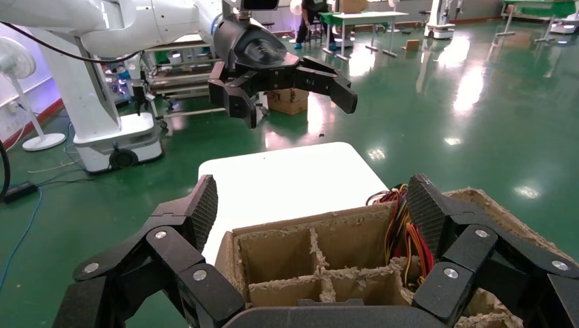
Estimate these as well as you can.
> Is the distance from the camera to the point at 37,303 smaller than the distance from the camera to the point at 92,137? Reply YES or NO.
YES
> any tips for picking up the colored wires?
Grip the bundle gently and lift slowly, so the wires don't snag on the rough cardboard edges.
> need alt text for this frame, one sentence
Wrist-camera view of a black gripper over a divided cardboard box with colored wires, with a white robot arm and a green floor behind.
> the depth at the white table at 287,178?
about 0.98 m
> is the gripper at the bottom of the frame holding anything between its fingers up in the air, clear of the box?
No, nothing lifted.
